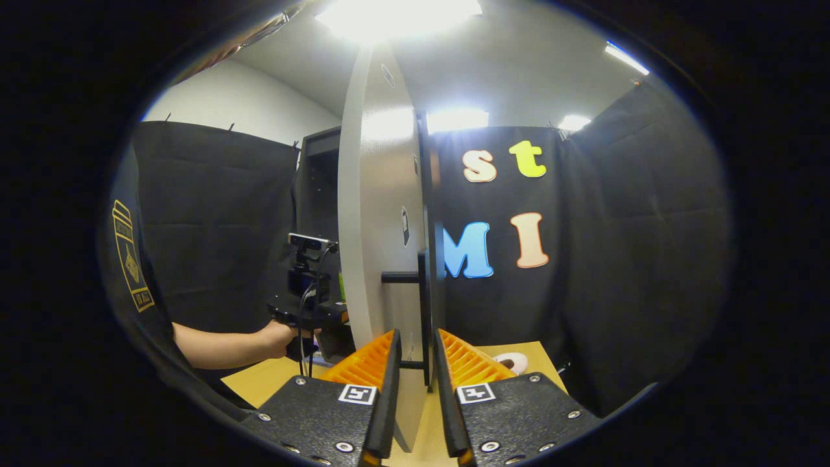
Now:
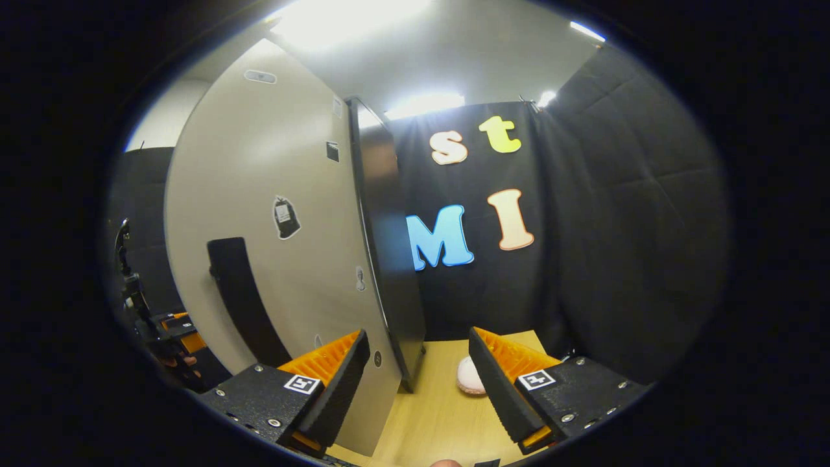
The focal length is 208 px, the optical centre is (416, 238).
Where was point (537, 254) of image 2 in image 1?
[549, 274]
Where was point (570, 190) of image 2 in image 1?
[585, 218]
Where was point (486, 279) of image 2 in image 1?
[501, 292]
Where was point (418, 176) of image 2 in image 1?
[449, 191]
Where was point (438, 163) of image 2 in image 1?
[468, 180]
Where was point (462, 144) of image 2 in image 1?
[492, 164]
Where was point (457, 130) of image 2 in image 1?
[488, 150]
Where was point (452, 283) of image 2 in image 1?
[470, 294]
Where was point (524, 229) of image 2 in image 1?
[540, 250]
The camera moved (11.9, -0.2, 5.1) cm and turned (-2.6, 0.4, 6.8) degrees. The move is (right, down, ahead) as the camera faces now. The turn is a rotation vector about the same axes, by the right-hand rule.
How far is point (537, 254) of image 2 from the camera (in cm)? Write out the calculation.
In image 1: (549, 274)
Lens distortion: too large to triangulate
Depth ~ 79.7 cm
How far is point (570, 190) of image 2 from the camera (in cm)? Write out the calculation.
In image 1: (585, 218)
Lens distortion: too large to triangulate
Depth ~ 71.0 cm
